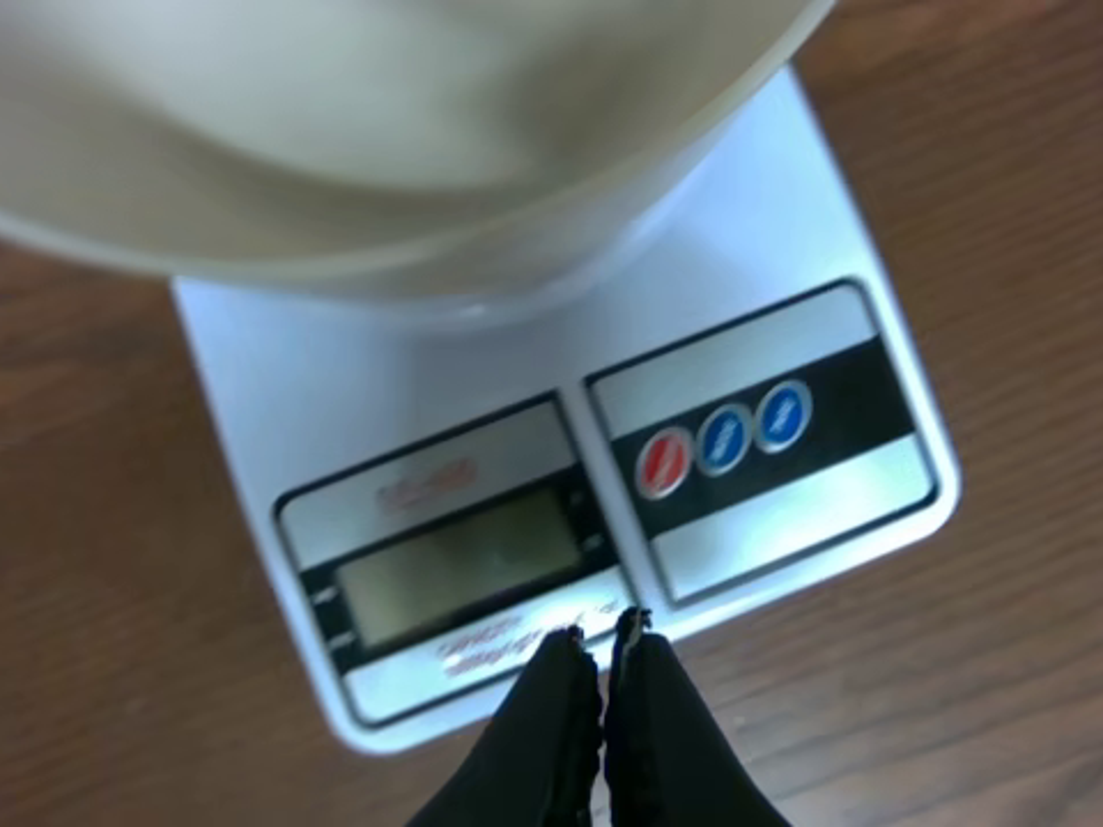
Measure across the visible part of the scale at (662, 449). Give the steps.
Physical span ≈ 14.9 cm
Edge pixels: (253, 529), (890, 291)
Span in the image = √((890 - 253)² + (529 - 291)²) = 680 px
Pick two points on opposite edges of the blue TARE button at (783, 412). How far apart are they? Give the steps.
Physical span ≈ 1.5 cm
Edge pixels: (783, 382), (783, 449)
Span in the image = 449 - 382 = 67 px
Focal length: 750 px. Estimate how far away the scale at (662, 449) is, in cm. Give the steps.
Depth = focal length · physical span / span in the image = 750 · 14.9 / 680 = 16.4 cm
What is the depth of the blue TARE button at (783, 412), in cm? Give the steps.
Depth = focal length · physical span / span in the image = 750 · 1.5 / 67 = 16.8 cm
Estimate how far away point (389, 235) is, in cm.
14.3
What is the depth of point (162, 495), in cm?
18.1
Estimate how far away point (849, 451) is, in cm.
16.7
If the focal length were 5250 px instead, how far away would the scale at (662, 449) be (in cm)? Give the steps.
Depth = focal length · physical span / span in the image = 5250 · 14.9 / 680 = 115.0 cm
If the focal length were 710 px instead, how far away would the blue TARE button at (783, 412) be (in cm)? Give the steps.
Depth = focal length · physical span / span in the image = 710 · 1.5 / 67 = 15.9 cm
